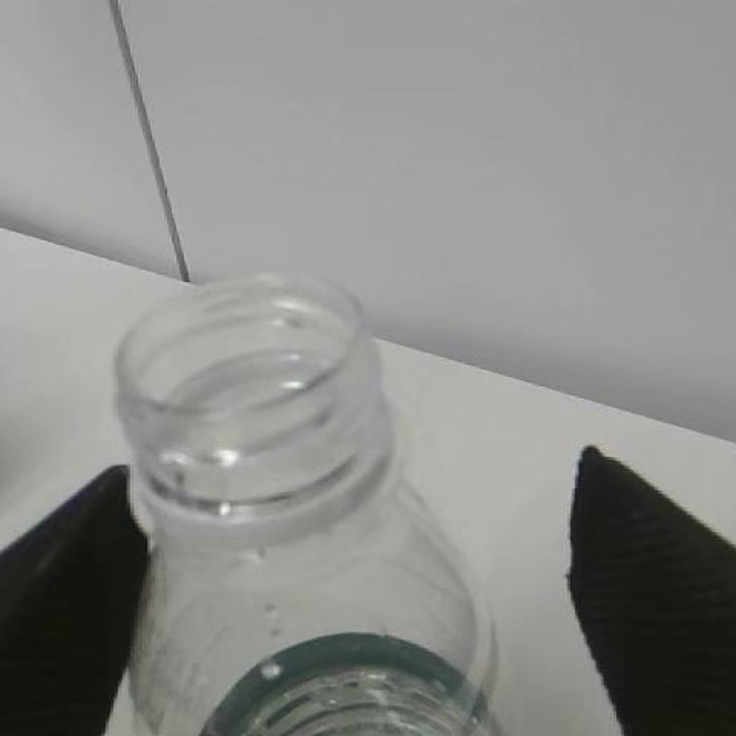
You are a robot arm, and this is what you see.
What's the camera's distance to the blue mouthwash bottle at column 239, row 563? Not visible.
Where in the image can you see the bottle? column 272, row 462
